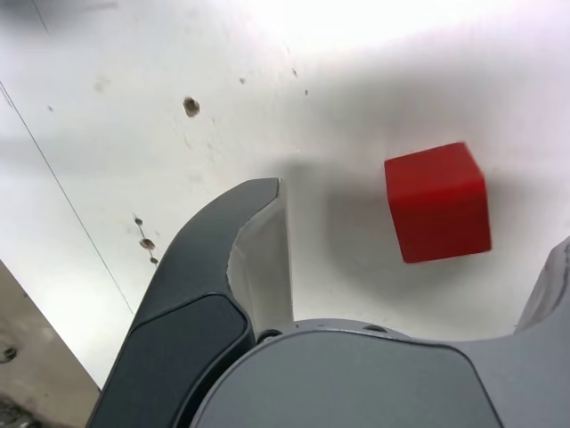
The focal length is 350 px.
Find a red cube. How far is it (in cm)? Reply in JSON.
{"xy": [438, 201], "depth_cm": 15.2}
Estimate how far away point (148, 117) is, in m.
0.200
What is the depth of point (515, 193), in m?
0.185
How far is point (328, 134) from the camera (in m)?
0.186
